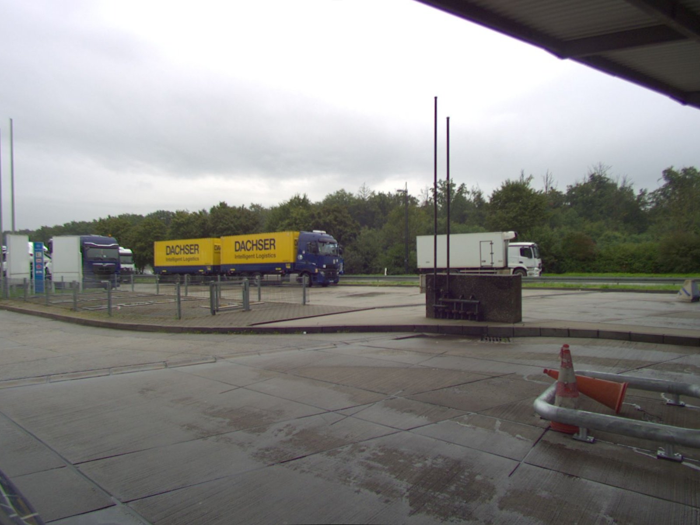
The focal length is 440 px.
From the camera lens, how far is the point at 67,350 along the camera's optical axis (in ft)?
26.7

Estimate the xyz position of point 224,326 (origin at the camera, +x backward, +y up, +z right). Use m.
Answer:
(-9.93, -1.42, -2.87)

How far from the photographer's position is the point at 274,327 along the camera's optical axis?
9.66 m

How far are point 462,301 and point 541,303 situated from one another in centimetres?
783

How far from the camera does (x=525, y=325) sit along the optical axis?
938 cm

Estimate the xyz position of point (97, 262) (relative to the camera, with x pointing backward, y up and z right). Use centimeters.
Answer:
(-2901, 1, -1701)

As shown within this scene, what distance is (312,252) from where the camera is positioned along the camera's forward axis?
30.4 m

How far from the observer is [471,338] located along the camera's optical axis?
30.3 ft

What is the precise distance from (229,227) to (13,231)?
33303 millimetres

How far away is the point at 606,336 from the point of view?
847cm

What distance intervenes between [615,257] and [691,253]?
18.3ft

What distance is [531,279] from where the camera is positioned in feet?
93.3

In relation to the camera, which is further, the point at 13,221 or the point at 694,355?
the point at 13,221

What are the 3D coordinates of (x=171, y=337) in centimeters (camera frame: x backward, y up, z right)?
(-947, -161, -391)

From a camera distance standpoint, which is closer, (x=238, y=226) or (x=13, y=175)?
(x=13, y=175)

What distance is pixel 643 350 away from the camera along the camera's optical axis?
24.1ft

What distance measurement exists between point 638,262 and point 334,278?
27.4 m

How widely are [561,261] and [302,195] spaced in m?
31.4

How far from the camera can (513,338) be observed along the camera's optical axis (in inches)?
353

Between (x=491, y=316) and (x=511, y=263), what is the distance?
89.9 feet

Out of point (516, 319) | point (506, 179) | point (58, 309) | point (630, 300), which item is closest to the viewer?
point (516, 319)

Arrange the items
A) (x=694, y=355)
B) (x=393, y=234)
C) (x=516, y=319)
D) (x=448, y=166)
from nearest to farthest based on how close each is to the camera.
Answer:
(x=694, y=355) < (x=516, y=319) < (x=448, y=166) < (x=393, y=234)
